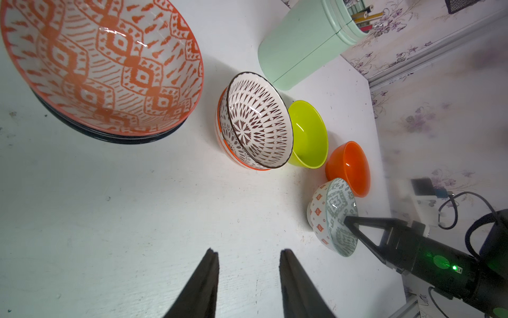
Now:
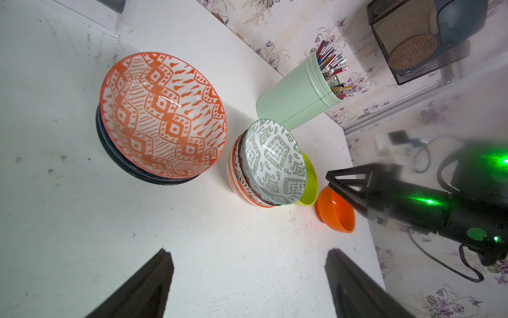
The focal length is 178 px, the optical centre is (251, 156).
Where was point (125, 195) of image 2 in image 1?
[95, 156]
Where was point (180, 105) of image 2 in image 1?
[146, 45]
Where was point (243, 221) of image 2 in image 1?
[238, 185]
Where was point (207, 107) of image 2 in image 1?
[179, 46]
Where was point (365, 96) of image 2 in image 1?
[401, 35]
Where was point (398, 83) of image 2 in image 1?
[450, 12]
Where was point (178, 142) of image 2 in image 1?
[148, 93]
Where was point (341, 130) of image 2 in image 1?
[366, 82]
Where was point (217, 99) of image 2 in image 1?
[188, 33]
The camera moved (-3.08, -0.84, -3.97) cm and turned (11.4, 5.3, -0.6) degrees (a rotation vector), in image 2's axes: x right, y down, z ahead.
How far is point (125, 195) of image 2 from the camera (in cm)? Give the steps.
Match in image 1: (95, 156)
Lens distortion: small
With the camera's turn undone = (95, 156) rotated by (-11.4, -5.3, 0.6) degrees = (59, 192)
Disparity in x = 59 - 125 = -66 px
Pixels from centre = 59 - 251 = -192 px
Depth = (focal length · move right - pixels from centre · move ahead) / disparity = (178 · (-3.08) - (-192) · (-3.97)) / (-66) = (-548.24 - 762.24) / (-66) = -1310.48 / (-66) = 19.9 cm
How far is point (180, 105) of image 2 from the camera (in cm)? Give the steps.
Match in image 1: (146, 45)
Lens distortion: small, but non-square pixels can throw off triangulation
Depth by eye ≈ 22.0 cm
